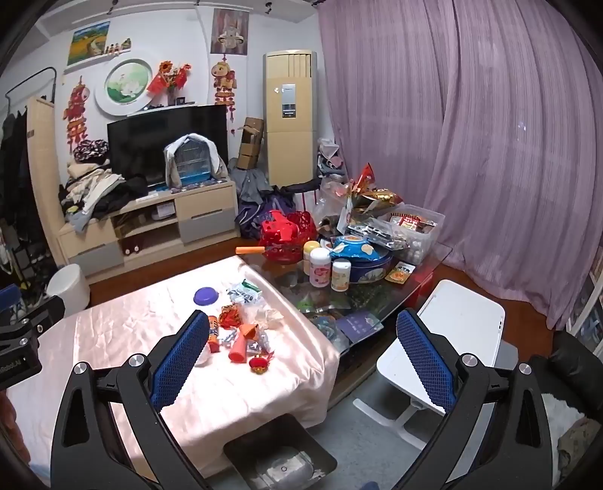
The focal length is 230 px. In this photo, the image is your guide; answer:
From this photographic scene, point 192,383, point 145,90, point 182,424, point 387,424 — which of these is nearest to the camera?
point 182,424

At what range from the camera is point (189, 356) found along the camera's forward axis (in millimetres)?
83

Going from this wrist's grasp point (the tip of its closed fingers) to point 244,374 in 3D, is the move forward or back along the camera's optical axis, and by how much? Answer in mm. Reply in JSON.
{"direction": "forward", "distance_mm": 274}

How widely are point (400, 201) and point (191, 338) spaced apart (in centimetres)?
102.5

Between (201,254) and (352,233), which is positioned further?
(201,254)

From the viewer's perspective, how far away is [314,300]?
2.040 ft

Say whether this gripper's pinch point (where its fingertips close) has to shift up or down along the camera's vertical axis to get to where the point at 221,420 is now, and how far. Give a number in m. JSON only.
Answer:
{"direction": "down", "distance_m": 0.268}

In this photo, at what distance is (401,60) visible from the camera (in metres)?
1.241

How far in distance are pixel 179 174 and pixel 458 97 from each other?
2.090 metres

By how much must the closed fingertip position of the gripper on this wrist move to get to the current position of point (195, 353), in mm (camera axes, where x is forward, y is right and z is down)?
(-40, -48, 11)

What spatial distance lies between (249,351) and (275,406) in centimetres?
12.9

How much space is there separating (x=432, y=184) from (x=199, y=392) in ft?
5.605

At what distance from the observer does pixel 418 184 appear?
158.7 cm

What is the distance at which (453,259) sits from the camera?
143.0 cm

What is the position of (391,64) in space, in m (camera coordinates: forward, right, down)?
(1.323, 0.723, -1.473)

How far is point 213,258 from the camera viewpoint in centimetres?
160.1

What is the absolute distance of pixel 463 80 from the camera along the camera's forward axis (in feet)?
3.070

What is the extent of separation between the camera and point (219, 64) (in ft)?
5.329

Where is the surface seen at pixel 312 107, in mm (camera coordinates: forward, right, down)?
(1809, 101, -1255)

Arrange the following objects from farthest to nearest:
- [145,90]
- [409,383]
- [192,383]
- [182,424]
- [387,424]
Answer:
[145,90] → [387,424] → [409,383] → [192,383] → [182,424]

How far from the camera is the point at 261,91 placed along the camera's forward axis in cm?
199.5

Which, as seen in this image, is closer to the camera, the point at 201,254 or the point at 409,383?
the point at 409,383

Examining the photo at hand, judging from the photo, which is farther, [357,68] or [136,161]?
[357,68]

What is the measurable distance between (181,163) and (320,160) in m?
1.272

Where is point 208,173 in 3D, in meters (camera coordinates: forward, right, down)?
(1.684, -0.737, -0.588)

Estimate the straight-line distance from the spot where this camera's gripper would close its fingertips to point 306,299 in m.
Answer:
0.508

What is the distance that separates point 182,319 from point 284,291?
0.298 m
